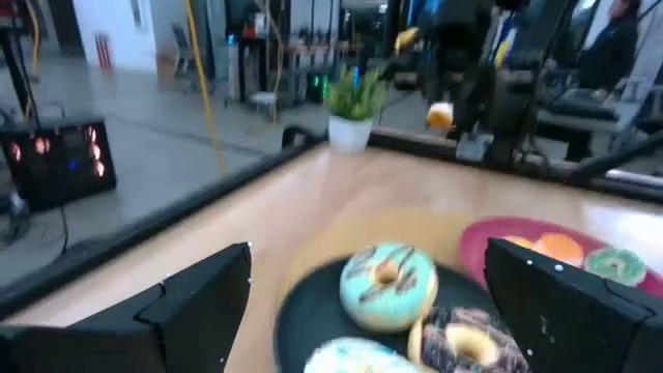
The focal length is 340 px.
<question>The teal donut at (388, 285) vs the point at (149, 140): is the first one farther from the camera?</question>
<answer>no</answer>
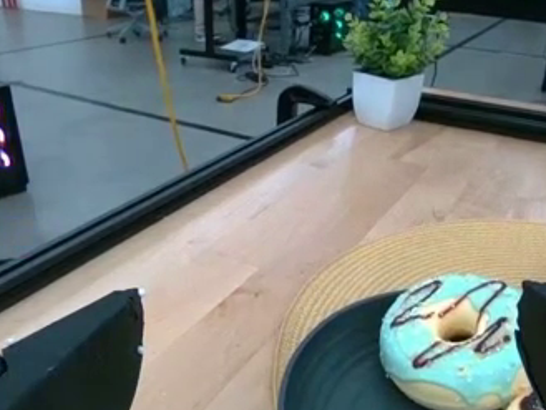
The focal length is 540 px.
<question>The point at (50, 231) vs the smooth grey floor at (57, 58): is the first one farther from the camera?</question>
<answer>no</answer>
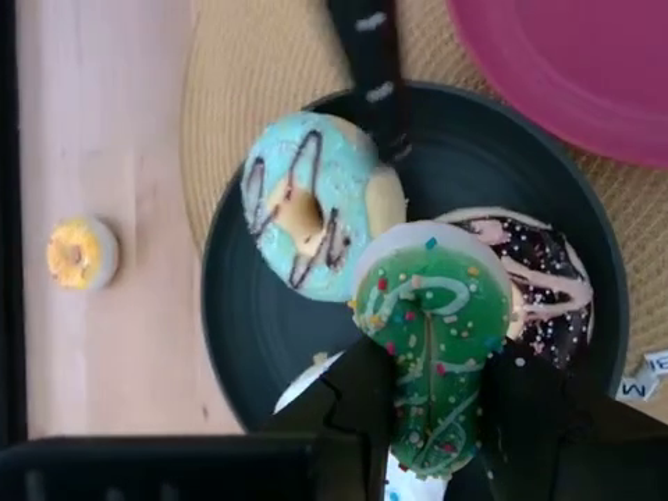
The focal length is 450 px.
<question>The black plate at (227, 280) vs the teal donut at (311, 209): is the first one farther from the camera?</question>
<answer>yes</answer>
